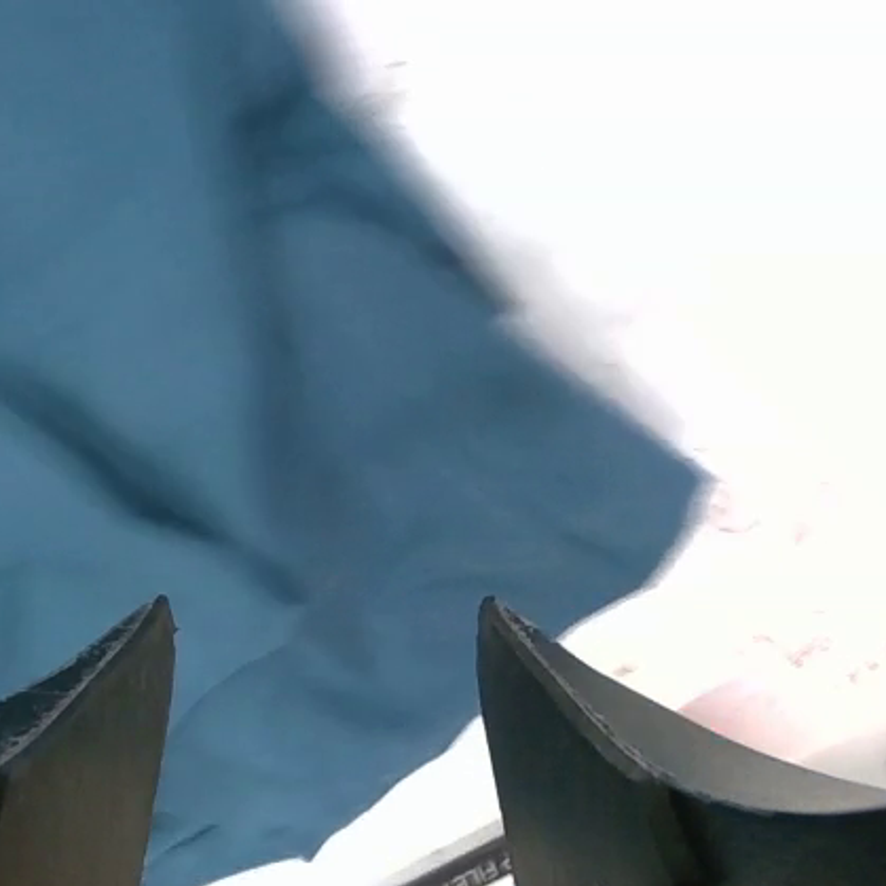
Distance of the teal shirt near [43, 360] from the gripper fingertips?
11.3 centimeters in a straight line.
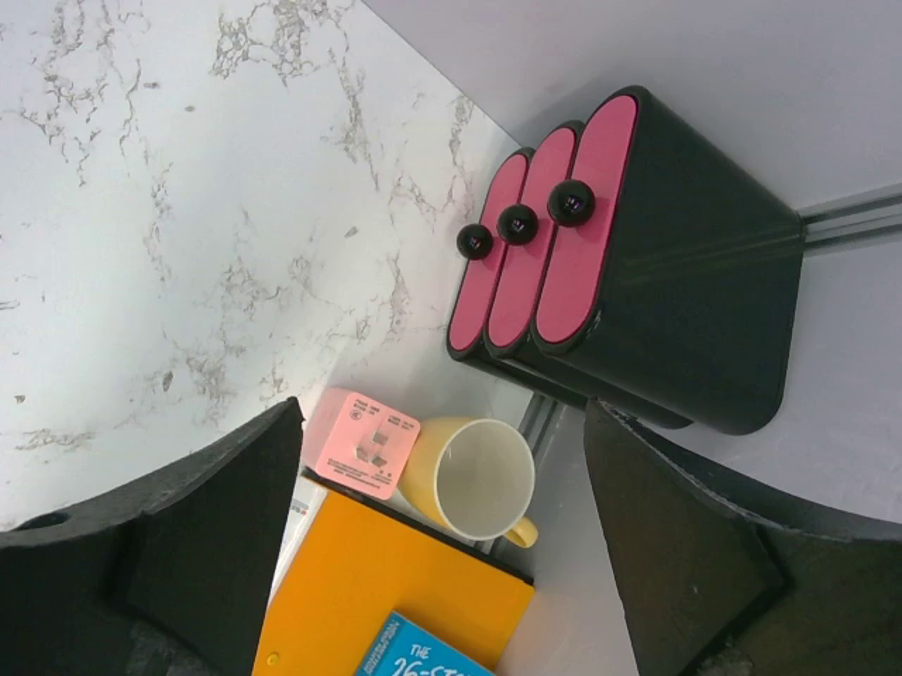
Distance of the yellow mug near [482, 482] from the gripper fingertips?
27.6 centimeters in a straight line.
